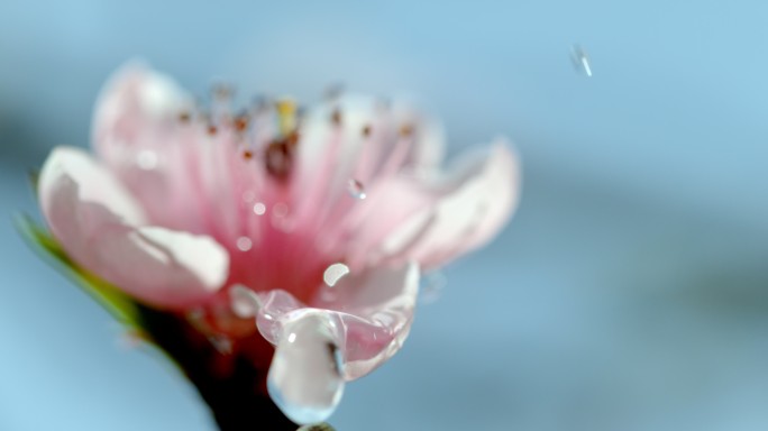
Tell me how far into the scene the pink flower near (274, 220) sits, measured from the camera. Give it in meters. 0.125 m
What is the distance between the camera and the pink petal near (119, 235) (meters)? 0.110 m
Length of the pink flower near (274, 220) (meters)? 0.030 m
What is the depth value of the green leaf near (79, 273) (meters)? 0.115 m
